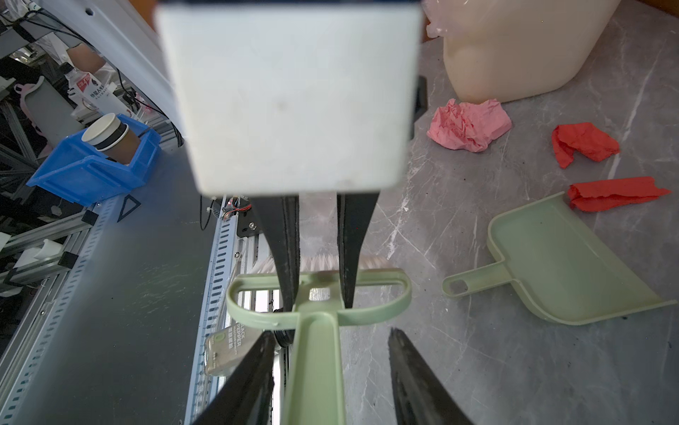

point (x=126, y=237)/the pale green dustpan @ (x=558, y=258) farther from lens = point (x=126, y=237)
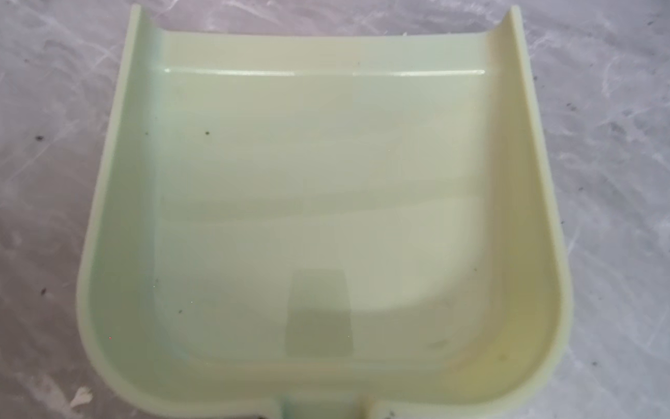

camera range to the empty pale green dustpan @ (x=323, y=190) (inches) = 4.5
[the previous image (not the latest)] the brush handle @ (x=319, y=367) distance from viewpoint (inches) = 3.5
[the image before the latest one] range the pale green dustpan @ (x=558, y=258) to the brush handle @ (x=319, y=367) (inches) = 12.5
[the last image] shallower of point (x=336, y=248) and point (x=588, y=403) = point (x=336, y=248)
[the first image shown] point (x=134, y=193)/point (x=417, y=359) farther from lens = point (x=134, y=193)
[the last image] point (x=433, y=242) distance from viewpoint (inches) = 4.4
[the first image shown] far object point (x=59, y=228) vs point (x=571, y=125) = point (x=59, y=228)
